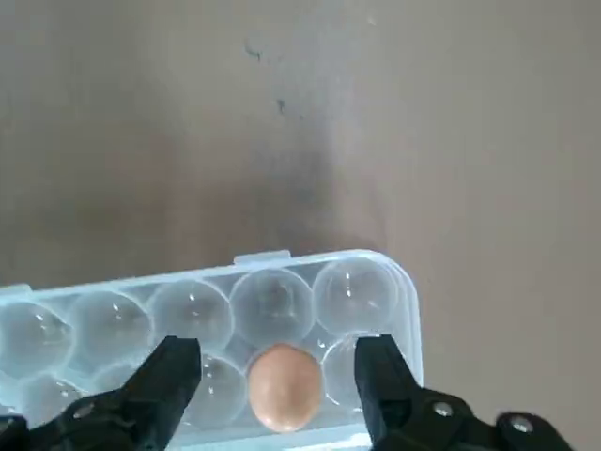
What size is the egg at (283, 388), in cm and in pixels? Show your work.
Physical size ≈ 4.3 cm
Endpoints: (248, 388), (322, 388)
Apparent size = 322 − 248 = 74 px
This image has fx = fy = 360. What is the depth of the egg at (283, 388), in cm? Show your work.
Depth = focal length × physical size ÷ apparent size = 360 × 4.3 ÷ 74 = 20.9 cm
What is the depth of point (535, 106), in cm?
21.7
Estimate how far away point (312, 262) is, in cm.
20.2
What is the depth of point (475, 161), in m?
0.222
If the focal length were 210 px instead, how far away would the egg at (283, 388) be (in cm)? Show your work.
Depth = focal length × physical size ÷ apparent size = 210 × 4.3 ÷ 74 = 12.2 cm
